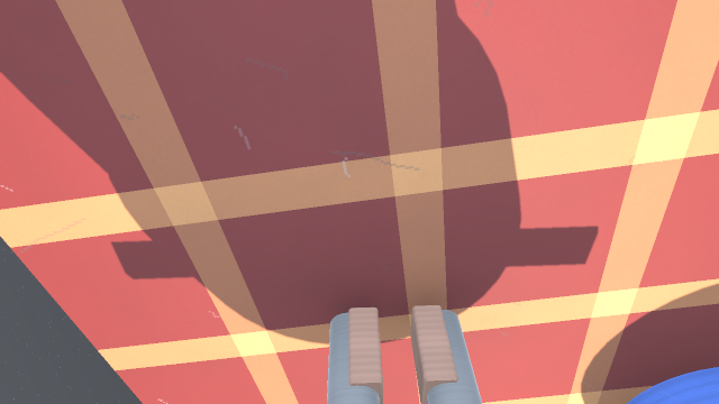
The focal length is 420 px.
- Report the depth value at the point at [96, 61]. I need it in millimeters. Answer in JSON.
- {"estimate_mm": 82}
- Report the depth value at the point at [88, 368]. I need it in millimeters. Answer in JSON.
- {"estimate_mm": 532}
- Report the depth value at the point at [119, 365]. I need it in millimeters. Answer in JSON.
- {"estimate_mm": 141}
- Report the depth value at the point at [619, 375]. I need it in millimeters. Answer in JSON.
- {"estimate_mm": 152}
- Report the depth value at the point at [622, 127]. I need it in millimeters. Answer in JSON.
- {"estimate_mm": 94}
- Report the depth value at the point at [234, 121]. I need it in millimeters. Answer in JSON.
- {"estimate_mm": 91}
